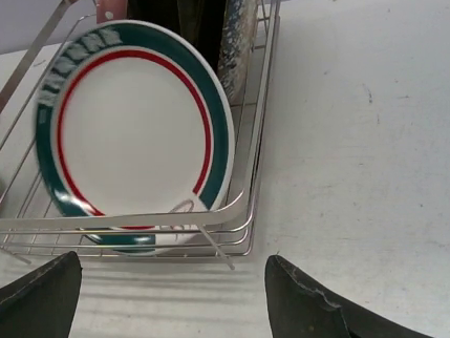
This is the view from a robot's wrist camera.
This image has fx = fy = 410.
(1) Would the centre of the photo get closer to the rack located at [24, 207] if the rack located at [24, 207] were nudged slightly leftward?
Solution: no
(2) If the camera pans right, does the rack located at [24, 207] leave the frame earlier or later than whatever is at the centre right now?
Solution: earlier
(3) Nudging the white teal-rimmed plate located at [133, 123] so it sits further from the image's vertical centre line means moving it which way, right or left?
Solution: left
